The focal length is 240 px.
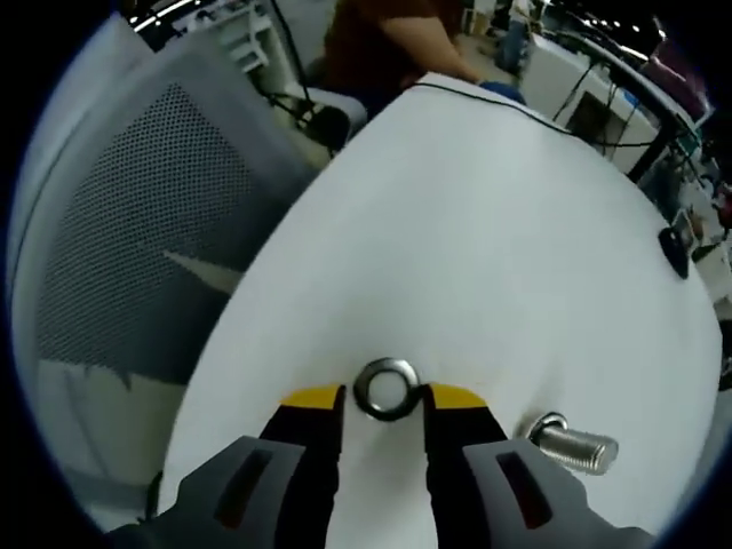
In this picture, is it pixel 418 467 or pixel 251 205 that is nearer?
pixel 418 467

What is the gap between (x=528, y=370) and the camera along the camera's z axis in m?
0.122

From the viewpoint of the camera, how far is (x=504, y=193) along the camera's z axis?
0.170 meters

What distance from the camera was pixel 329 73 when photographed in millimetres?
438

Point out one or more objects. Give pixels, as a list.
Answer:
- silver ring-shaped metal washer (387, 389)

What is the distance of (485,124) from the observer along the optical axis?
20.8cm

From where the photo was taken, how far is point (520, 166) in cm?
18.3

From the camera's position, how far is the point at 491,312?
13.7cm

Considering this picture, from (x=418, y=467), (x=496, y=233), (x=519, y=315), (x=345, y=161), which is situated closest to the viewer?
(x=418, y=467)

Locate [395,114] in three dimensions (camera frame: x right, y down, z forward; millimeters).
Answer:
(22, -172, 211)

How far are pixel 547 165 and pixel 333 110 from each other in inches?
18.32

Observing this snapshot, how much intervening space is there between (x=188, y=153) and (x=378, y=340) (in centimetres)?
20.0

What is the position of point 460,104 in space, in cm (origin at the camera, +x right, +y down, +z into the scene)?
(10.3, -21.1, 22.3)

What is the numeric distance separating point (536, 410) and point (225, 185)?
289 mm

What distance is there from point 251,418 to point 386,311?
0.108 m

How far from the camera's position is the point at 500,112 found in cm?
22.1

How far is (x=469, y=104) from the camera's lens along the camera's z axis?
0.736 ft

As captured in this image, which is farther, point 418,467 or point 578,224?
point 578,224
